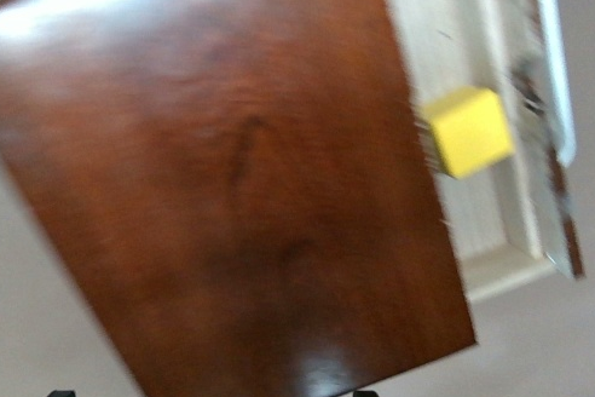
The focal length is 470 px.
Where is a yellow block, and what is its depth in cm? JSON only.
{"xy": [467, 120], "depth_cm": 35.5}
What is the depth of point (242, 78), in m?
0.280
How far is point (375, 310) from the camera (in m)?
0.346
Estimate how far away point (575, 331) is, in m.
0.624
